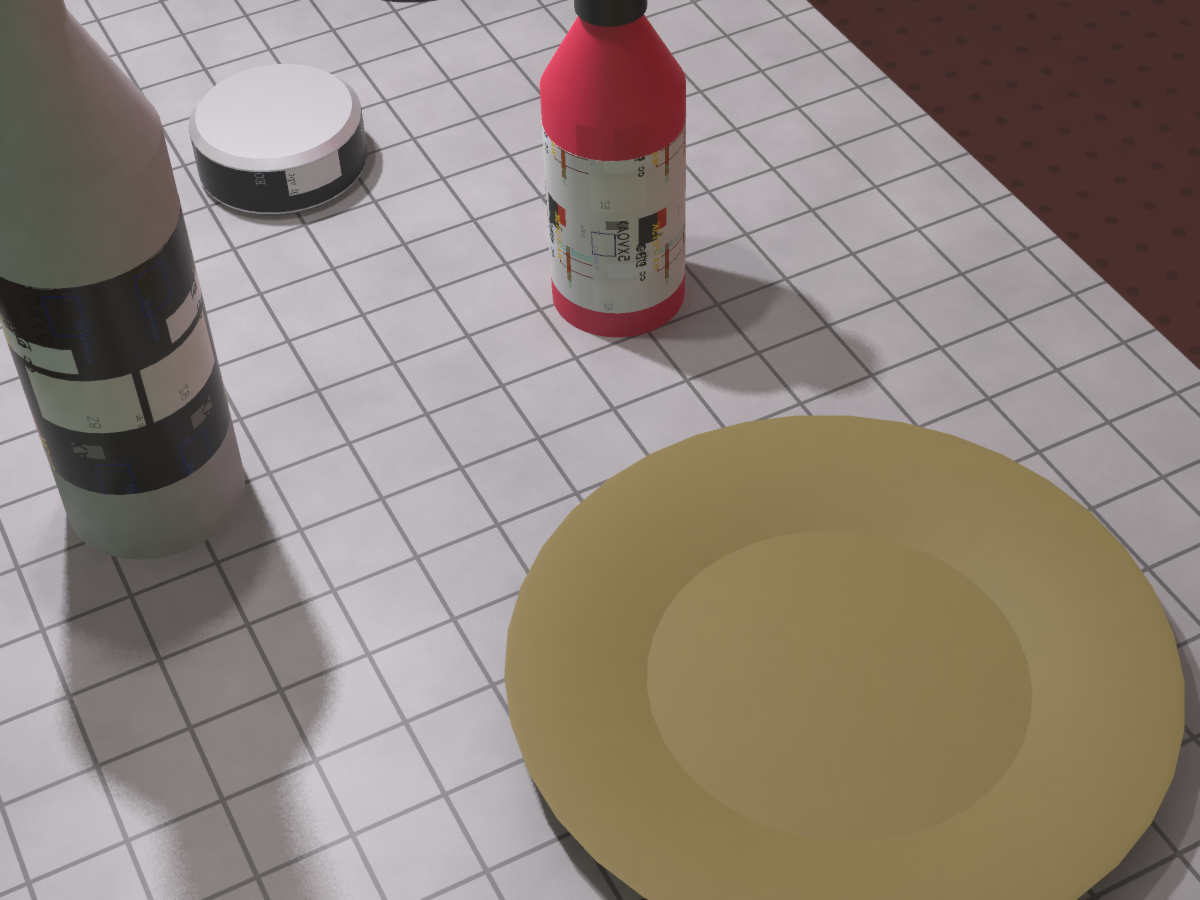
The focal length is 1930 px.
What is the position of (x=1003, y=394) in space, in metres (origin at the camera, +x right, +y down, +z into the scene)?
(0.178, -0.024, 0.849)

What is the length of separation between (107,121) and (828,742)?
34.3 centimetres

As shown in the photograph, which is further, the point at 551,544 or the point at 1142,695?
the point at 551,544

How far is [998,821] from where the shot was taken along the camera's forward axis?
0.69 metres

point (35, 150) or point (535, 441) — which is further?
point (535, 441)

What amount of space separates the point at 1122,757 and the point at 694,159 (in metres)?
0.40

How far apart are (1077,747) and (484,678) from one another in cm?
22.5

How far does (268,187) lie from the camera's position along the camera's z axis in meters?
0.93

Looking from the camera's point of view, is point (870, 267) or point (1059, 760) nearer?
point (1059, 760)

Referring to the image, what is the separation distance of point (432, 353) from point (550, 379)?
5.7cm

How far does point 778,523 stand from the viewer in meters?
0.79

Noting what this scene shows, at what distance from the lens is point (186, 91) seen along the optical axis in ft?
3.34

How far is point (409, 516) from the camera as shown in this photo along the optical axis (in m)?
0.81

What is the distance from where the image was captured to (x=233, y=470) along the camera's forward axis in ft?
2.63

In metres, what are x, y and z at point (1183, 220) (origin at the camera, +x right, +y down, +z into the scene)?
(0.684, -0.269, 2.259)

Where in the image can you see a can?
(278,139)

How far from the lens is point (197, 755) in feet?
2.39

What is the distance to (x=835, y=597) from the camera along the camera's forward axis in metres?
0.77
